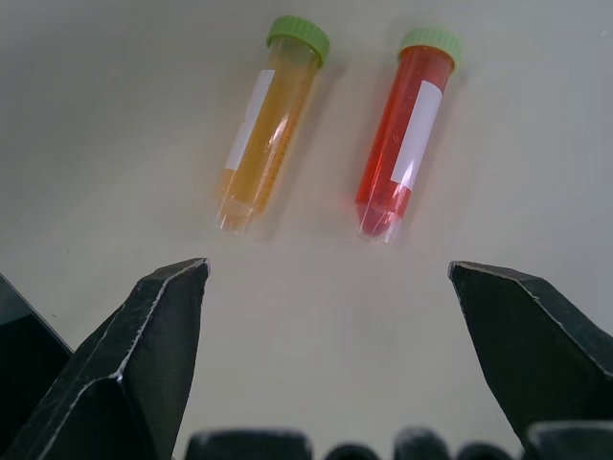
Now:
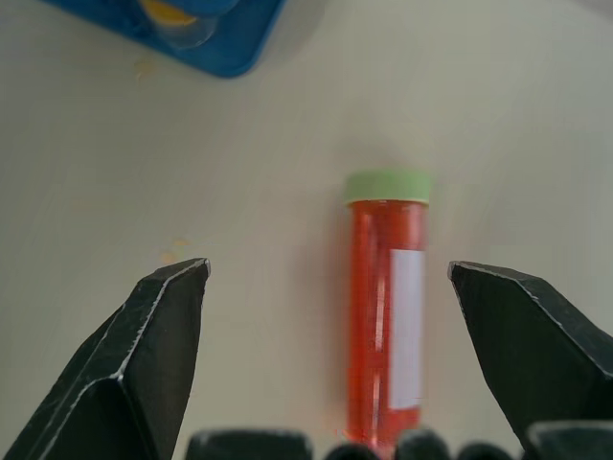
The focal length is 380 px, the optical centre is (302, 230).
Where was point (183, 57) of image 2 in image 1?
out of view
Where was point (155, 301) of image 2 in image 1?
on the gripper
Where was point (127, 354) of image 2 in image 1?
on the gripper
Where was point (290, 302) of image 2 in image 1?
[323, 122]
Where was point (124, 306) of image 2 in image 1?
on the gripper
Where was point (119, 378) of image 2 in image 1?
on the gripper
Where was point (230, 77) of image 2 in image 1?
out of view
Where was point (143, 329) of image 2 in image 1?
on the gripper
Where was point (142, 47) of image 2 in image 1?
out of view
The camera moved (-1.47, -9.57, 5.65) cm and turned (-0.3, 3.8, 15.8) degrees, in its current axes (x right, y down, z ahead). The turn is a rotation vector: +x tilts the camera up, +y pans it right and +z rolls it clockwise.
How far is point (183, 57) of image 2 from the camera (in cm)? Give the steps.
Same point in image 1: out of view, so can't triangulate
Depth ≈ 17.2 cm
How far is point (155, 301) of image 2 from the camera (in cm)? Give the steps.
Same point in image 1: it moves with the camera, so can't triangulate
Depth ≈ 7.0 cm
